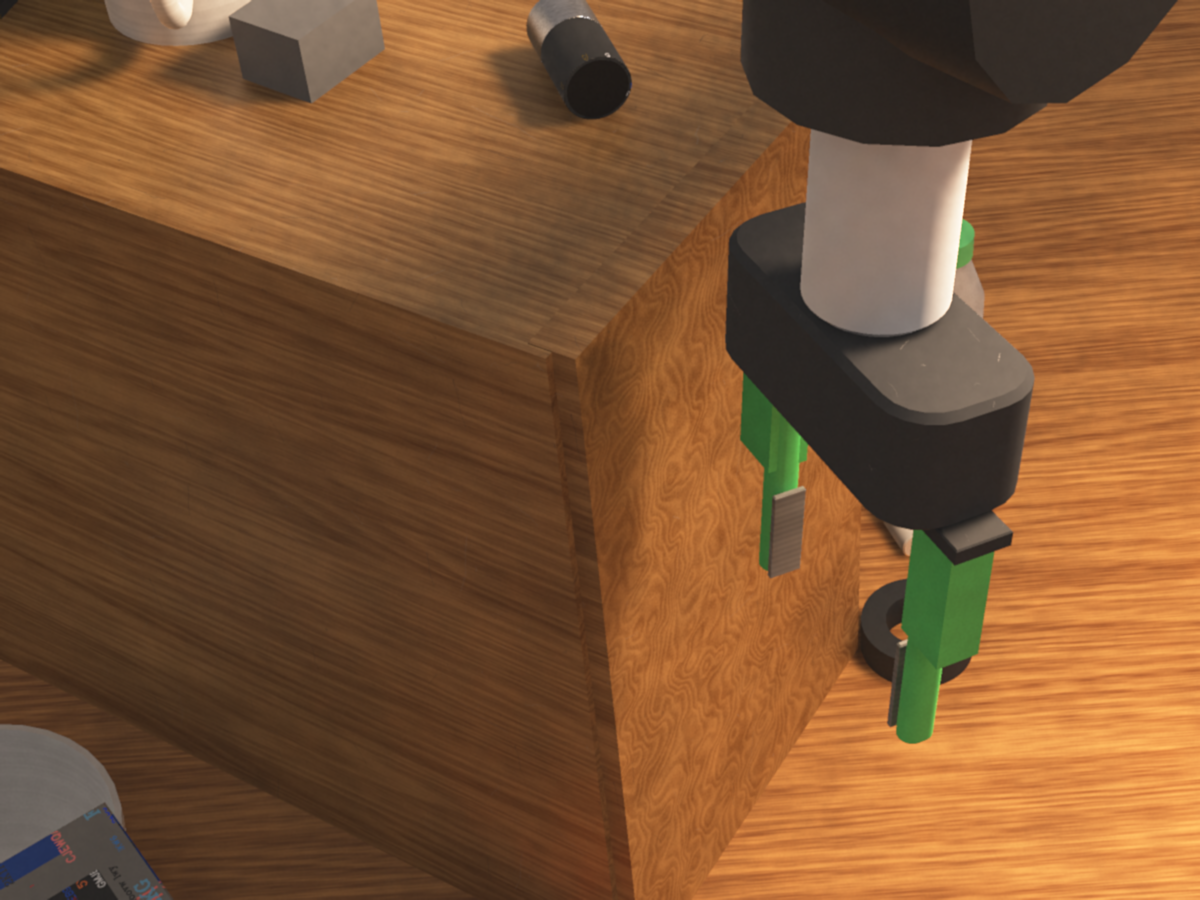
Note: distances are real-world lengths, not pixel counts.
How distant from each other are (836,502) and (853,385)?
1.133 ft

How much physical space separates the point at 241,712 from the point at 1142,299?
1.956 ft

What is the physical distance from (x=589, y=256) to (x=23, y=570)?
41.3cm

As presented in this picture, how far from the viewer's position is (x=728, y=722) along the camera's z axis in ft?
2.785

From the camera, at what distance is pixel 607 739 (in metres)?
0.748

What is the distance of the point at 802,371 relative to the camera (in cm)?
56.6

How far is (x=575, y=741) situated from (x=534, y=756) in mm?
32

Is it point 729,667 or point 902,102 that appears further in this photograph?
point 729,667

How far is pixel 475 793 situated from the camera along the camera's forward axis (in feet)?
2.716

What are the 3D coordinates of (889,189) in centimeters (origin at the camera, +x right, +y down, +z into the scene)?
(7.7, -6.9, 51.6)

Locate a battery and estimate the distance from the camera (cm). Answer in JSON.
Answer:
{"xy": [579, 57], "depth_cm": 69.5}

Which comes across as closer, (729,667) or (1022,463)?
(729,667)

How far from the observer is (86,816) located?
699 millimetres

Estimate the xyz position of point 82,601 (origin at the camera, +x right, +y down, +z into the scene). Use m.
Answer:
(-0.245, 0.072, 0.920)

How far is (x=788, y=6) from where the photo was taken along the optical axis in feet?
1.570

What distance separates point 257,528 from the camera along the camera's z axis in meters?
0.784

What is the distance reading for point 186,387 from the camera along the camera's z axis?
745 millimetres

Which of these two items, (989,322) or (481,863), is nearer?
(481,863)
